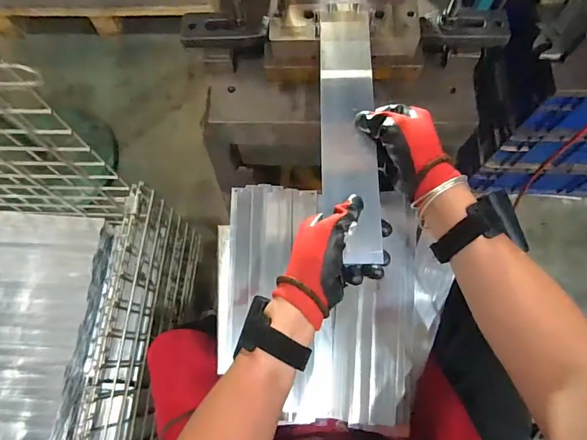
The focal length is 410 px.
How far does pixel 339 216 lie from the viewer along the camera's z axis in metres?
0.404

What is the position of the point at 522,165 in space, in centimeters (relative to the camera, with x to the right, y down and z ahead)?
(57.5, -13.6, 103.1)

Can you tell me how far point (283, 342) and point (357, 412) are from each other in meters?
0.230

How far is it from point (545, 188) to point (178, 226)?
1039 millimetres

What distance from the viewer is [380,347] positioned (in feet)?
1.850

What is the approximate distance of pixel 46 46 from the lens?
139.9 cm

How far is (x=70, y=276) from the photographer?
3.613 ft

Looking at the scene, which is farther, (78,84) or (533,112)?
(78,84)

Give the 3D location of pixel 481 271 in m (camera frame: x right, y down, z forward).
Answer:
(0.172, 0.048, 0.376)

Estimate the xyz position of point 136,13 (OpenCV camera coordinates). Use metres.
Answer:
(-0.516, -0.681, 1.352)

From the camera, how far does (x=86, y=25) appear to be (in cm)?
138.2

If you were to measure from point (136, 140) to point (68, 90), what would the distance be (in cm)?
31.6

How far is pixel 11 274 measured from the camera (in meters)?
0.983

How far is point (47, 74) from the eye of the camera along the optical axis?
1410mm

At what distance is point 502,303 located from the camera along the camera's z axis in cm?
35.9

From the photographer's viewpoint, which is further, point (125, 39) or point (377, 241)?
point (125, 39)

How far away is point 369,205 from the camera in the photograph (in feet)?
1.454

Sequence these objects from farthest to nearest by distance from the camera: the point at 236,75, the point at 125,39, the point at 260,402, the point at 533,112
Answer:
the point at 125,39 → the point at 533,112 → the point at 236,75 → the point at 260,402

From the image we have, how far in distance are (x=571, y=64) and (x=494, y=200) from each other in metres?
0.487

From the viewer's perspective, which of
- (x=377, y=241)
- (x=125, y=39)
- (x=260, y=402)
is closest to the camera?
(x=260, y=402)

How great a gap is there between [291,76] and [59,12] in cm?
123.0

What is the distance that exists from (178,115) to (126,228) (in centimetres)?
71.4

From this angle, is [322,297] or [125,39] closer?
[322,297]
